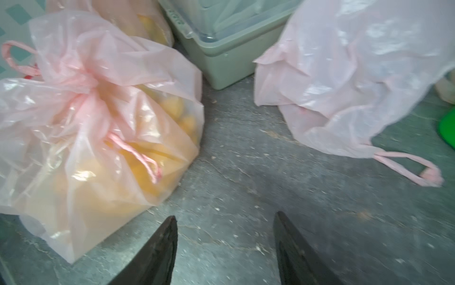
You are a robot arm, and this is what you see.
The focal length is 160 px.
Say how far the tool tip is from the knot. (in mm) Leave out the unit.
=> 160
